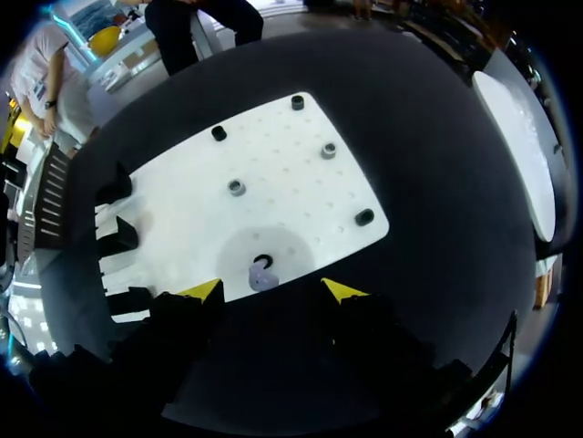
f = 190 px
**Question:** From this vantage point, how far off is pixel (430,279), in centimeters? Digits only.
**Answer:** 11.9

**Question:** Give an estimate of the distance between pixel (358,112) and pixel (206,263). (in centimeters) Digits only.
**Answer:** 19.5

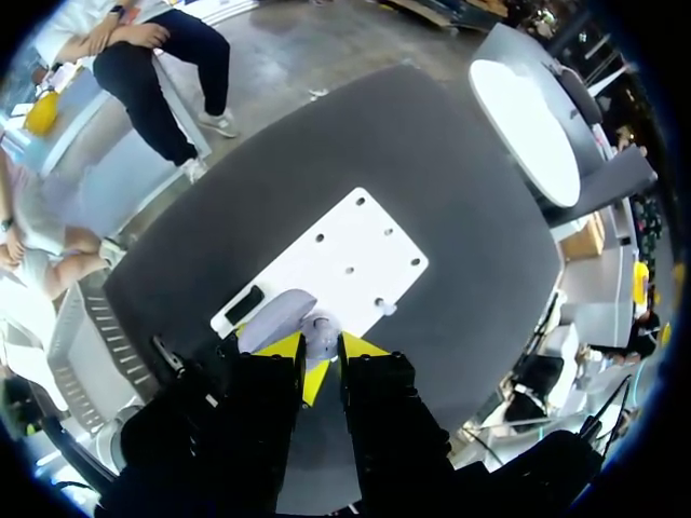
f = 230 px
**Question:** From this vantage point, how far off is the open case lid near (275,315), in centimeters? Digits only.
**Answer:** 10.3

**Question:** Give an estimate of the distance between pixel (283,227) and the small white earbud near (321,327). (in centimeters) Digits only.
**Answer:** 22.2

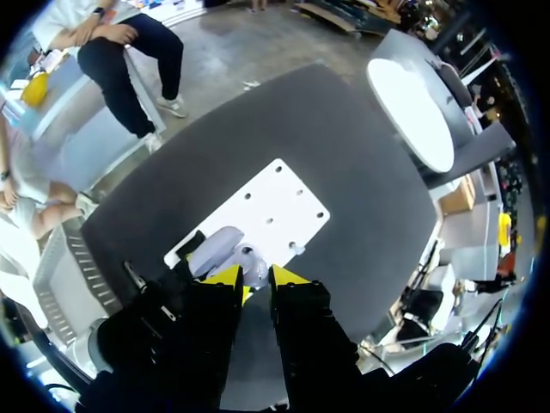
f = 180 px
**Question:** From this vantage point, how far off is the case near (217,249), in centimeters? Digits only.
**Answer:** 11.8

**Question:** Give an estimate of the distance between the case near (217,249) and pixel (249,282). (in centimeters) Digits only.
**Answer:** 3.1

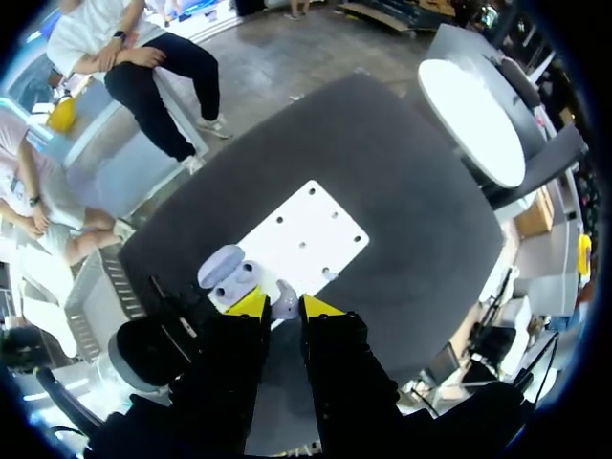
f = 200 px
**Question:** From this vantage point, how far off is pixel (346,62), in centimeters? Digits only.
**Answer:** 132.8

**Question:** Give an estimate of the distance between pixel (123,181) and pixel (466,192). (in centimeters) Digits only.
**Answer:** 179.3

